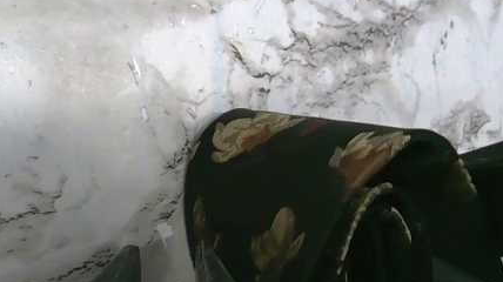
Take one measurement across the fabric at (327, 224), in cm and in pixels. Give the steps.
True size: about 12.0 cm
Edges: (185, 208), (494, 243)
Size in the image = sqrt((494 - 185)^2 + (243 - 208)^2) = 311 px
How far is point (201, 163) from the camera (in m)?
0.171
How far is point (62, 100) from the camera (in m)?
0.145
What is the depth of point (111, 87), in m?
0.155
